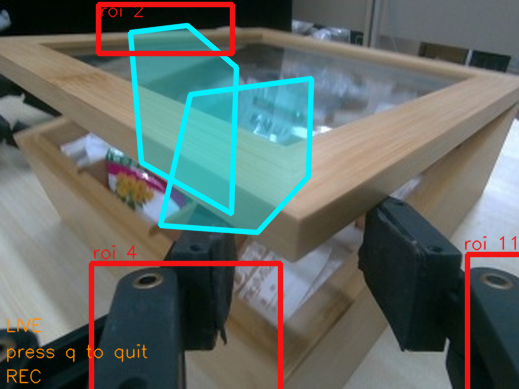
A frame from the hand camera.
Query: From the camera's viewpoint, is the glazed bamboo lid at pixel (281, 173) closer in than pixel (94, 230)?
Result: Yes.
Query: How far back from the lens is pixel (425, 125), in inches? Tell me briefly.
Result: Roughly 4.7 inches.
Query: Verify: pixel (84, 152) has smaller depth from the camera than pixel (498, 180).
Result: Yes.
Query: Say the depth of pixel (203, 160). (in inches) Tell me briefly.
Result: The camera is 3.2 inches from pixel (203, 160).
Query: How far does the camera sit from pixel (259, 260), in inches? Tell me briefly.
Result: Somewhere near 7.2 inches.
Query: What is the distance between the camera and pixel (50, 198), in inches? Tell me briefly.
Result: It's roughly 9.9 inches from the lens.
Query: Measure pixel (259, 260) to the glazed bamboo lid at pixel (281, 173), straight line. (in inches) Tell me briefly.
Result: Approximately 4.4 inches.
